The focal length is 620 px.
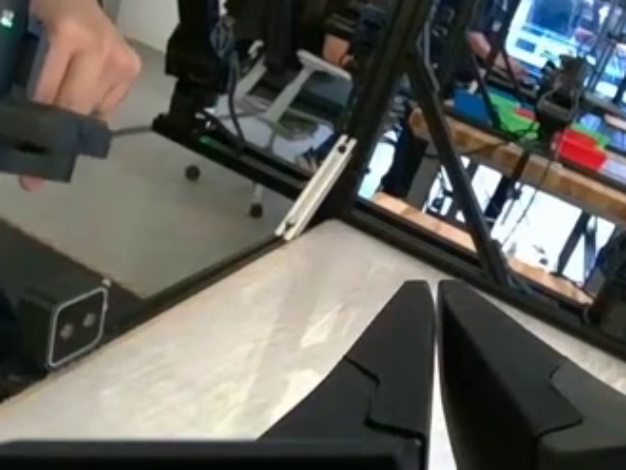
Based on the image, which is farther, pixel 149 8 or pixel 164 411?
pixel 149 8

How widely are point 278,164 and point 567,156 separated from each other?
1431 mm

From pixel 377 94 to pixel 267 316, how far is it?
32.7 cm

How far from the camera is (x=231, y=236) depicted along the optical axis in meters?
2.706

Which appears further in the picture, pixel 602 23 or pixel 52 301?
pixel 602 23

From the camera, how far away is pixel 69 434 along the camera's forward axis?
0.370 meters

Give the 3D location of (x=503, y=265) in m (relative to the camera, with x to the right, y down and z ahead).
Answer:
(0.234, 0.037, 0.740)

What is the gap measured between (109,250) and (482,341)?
233.6cm

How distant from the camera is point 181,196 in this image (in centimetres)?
291.4

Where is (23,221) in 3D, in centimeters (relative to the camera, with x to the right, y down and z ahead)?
(-100.4, -5.0, 230.0)

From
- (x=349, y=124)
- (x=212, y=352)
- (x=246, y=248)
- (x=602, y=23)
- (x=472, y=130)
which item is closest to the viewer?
(x=212, y=352)

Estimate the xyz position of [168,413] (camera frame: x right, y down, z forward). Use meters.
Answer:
(-0.089, 0.112, 0.407)

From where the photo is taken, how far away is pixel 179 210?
2781 mm

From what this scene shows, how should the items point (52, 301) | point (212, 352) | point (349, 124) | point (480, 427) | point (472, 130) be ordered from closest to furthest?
1. point (480, 427)
2. point (52, 301)
3. point (212, 352)
4. point (349, 124)
5. point (472, 130)

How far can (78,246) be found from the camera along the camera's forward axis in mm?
2264

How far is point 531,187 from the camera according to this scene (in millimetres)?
1763

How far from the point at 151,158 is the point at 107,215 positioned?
2.445 ft

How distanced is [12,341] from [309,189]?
0.392 m

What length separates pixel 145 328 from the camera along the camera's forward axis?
47.8cm

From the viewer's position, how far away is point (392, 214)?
83.0 centimetres

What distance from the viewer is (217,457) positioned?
3.6 cm

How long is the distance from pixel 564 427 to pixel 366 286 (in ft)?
1.966

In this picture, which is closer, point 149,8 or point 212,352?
point 212,352
